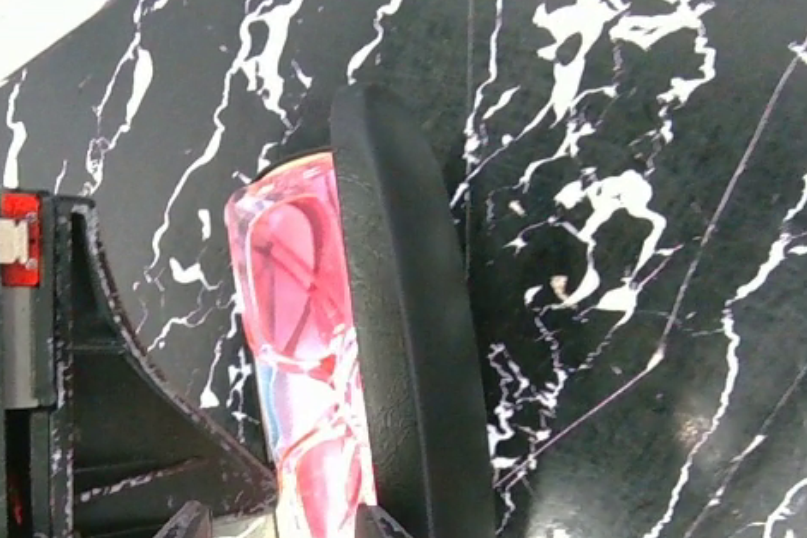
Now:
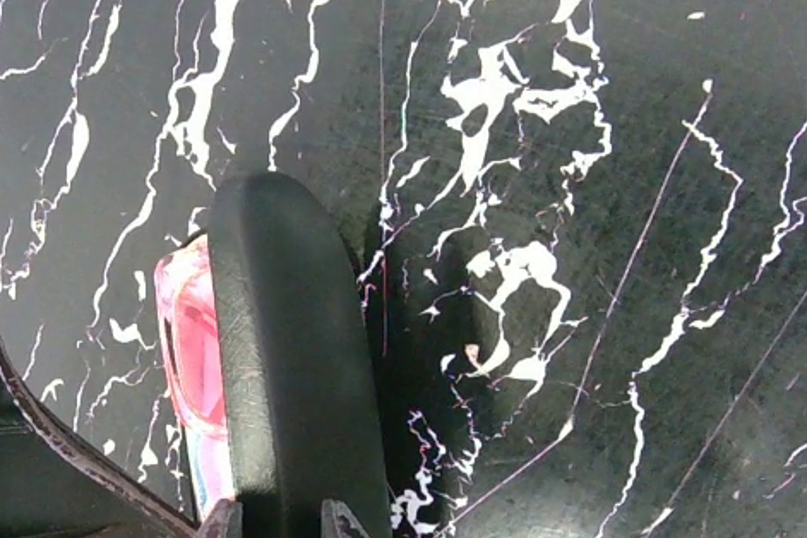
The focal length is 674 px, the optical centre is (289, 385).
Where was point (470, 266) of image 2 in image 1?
[559, 197]
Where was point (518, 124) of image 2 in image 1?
[614, 52]
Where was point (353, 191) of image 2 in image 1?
[437, 122]
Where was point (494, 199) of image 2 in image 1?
[587, 128]
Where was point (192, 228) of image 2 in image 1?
[263, 164]
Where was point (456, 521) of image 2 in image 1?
[537, 455]
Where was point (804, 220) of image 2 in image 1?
out of view
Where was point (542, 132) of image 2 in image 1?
[639, 60]
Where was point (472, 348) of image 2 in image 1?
[558, 280]
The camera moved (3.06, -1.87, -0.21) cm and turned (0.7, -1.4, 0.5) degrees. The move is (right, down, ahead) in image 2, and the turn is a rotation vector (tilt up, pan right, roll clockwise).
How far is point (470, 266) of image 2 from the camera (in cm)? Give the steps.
Same point in image 1: (559, 197)
Lens distortion: small
Without the rotation = (559, 197) rotated by (-0.7, 1.4, -0.5) degrees = (576, 202)
Disparity in x = 576 - 470 = 106 px
Pixels from centre = 576 - 289 = 287 px
Depth = (focal length * move right - pixels from centre * move ahead) / disparity = (674 * 3.06 - 287 * (-0.21)) / 106 = (2062.44 - (-60.27)) / 106 = 2122.71 / 106 = 20.0 cm
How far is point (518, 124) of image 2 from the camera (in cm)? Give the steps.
Same point in image 1: (614, 52)
Lens distortion: small
Without the rotation = (614, 52) rotated by (-0.7, 1.4, -0.5) degrees = (630, 55)
Disparity in x = 630 - 518 = 112 px
Pixels from centre = 630 - 289 = 341 px
Depth = (focal length * move right - pixels from centre * move ahead) / disparity = (674 * 3.06 - 341 * (-0.21)) / 112 = (2062.44 - (-71.61)) / 112 = 2134.05 / 112 = 19.1 cm
